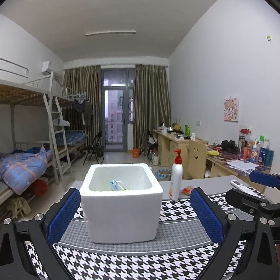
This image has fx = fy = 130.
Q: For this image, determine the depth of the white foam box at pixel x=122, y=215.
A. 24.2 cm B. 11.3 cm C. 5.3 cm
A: A. 24.2 cm
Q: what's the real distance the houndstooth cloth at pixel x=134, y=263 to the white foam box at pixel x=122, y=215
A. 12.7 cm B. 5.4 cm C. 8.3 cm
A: A. 12.7 cm
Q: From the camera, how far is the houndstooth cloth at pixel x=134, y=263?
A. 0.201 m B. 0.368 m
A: A. 0.201 m
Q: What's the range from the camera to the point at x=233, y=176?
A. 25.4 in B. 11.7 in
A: A. 25.4 in
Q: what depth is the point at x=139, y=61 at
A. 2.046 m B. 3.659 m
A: B. 3.659 m
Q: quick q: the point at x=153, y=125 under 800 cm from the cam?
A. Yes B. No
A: A. Yes
